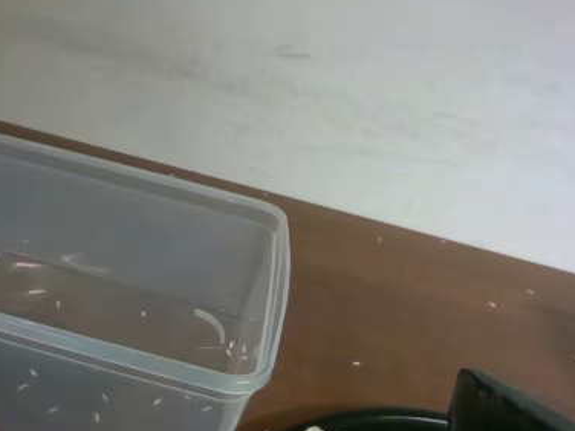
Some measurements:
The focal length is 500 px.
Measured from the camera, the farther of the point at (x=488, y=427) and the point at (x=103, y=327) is the point at (x=103, y=327).
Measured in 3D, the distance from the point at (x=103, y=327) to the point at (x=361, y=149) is 0.385 metres.
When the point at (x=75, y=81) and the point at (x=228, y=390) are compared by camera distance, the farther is the point at (x=75, y=81).
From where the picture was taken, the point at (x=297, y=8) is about 0.557 metres away.
